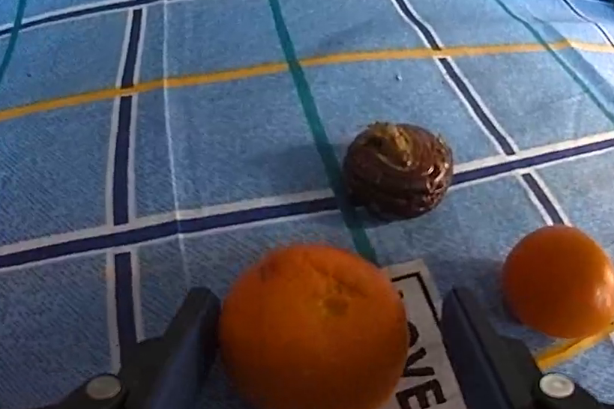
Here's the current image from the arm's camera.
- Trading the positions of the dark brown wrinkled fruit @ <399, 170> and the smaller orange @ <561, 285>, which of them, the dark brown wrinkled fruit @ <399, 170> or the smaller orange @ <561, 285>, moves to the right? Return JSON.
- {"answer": "the dark brown wrinkled fruit"}
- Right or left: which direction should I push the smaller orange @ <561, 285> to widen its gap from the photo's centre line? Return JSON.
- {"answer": "right"}
